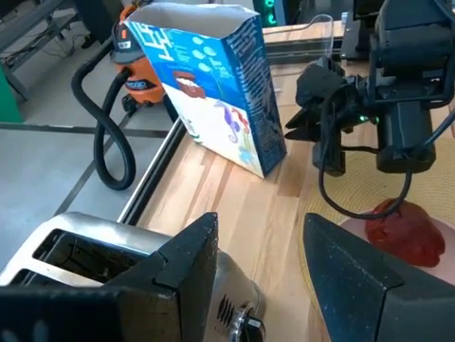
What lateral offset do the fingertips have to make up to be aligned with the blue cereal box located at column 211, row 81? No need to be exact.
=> I'd say 5 centimeters left.
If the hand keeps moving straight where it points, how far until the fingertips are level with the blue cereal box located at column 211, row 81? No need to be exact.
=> Still 37 centimeters.
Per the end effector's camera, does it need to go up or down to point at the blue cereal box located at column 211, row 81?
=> Up, in the image.
